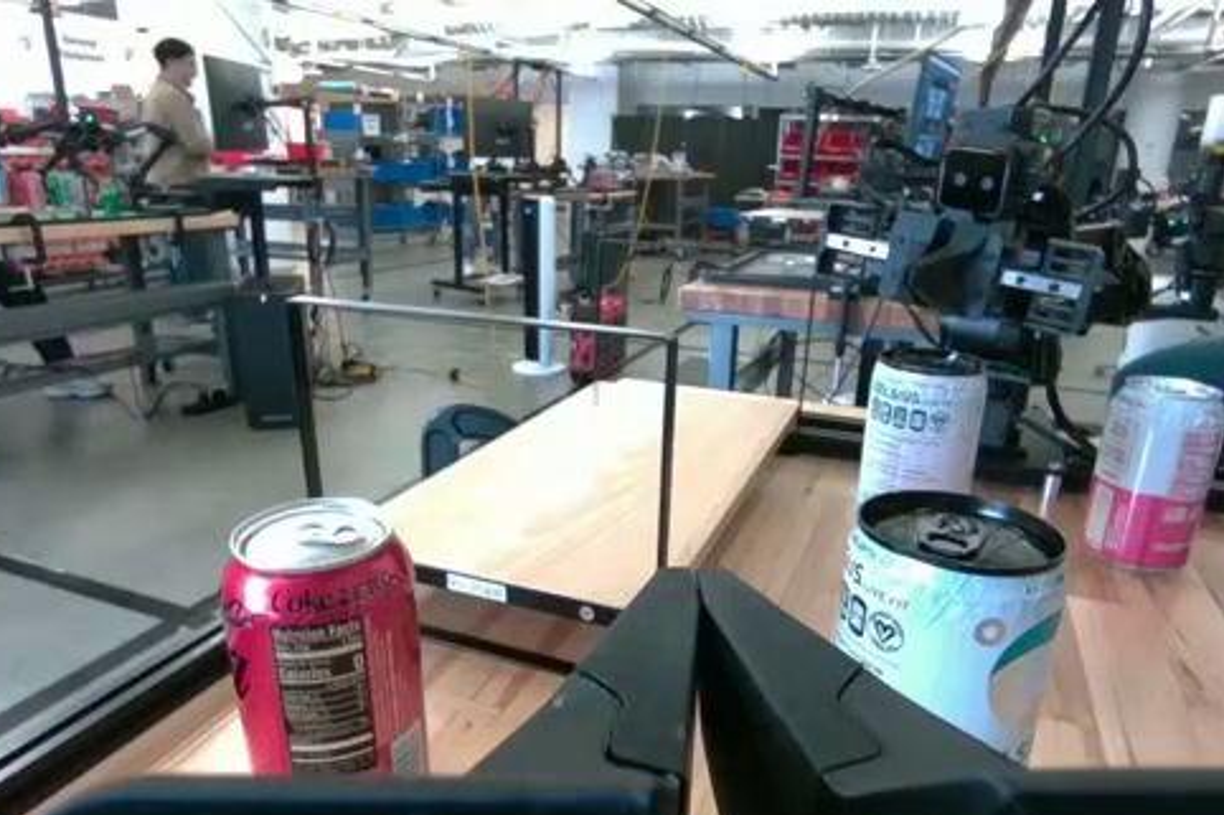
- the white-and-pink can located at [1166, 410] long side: 12.7 centimeters
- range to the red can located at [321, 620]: 26.4 centimeters
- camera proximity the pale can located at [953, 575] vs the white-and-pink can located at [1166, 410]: the pale can
